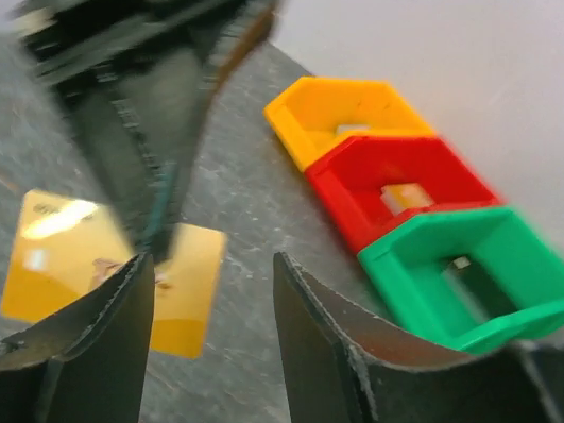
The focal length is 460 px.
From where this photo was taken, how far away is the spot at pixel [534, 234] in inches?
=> roughly 19.9 in
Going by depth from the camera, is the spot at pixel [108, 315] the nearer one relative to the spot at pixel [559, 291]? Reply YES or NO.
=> YES
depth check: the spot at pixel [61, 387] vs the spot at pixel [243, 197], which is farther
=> the spot at pixel [243, 197]
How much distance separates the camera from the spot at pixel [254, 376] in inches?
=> roughly 14.4 in
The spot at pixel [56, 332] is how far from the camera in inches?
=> roughly 3.1 in
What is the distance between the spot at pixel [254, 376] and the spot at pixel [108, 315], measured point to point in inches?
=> roughly 11.8 in
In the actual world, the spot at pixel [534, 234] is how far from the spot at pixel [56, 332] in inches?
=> roughly 20.4 in
